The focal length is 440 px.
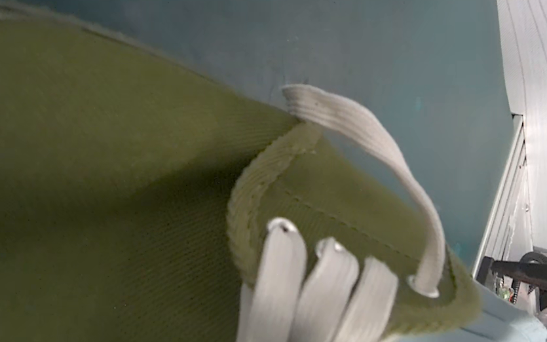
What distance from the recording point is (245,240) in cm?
9.6

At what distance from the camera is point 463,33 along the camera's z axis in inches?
13.69

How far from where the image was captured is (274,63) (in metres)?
0.178

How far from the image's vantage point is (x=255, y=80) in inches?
6.73

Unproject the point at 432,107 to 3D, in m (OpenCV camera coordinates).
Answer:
(0.118, -0.044, 0.309)

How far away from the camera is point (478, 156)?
0.415 metres

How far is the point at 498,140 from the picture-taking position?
0.473m

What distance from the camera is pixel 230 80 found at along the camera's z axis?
0.533 ft

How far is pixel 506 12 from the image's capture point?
0.469 m

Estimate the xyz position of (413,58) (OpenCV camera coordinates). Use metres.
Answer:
(0.093, -0.070, 0.277)

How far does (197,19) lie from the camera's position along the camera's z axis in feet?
0.486
